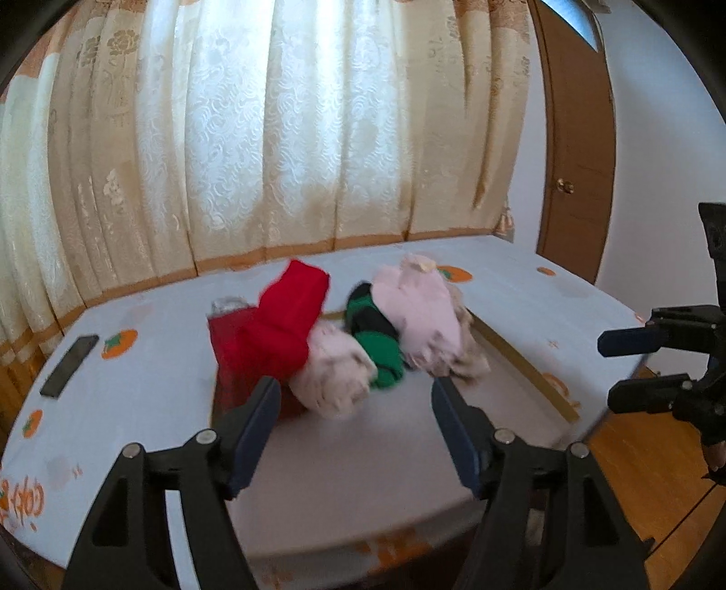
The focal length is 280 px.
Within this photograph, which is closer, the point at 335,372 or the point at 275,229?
the point at 335,372

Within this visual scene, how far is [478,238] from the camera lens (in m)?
0.723

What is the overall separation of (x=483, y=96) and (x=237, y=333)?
741 mm

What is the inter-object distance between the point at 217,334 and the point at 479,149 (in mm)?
706

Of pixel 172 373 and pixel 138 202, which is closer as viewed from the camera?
pixel 172 373

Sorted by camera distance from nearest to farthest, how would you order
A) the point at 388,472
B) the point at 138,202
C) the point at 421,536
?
the point at 421,536 < the point at 388,472 < the point at 138,202

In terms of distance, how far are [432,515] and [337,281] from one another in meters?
0.399

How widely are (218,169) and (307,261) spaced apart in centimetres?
26.9

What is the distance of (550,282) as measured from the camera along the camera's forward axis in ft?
1.549

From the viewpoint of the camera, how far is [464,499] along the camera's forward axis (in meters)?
0.160

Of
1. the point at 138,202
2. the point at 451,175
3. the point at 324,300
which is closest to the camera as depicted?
the point at 324,300

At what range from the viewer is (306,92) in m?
0.404

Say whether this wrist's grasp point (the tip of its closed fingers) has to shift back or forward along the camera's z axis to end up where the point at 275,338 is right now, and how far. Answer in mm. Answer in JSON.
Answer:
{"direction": "forward", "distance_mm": 77}

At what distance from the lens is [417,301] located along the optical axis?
0.272 metres

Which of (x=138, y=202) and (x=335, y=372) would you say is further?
(x=138, y=202)

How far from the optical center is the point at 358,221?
60.1 centimetres

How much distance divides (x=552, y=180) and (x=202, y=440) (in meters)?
1.223

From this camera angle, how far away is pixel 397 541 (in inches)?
5.35

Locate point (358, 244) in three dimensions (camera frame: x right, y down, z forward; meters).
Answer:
(0.009, -0.153, 0.635)

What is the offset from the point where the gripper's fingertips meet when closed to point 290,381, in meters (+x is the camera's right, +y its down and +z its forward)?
(-0.054, 0.025, 0.093)

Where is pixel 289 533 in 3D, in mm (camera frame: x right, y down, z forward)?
(-46, 155, 143)

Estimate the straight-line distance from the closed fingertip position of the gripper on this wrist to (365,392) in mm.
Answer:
93

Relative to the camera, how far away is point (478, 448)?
66 millimetres

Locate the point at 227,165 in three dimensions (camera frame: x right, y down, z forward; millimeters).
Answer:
(-242, -274, 433)

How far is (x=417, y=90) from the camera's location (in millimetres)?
465

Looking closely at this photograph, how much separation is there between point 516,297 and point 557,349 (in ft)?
0.474

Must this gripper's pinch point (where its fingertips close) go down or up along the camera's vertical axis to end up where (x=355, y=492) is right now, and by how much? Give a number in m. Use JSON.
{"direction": "down", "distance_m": 0.101}
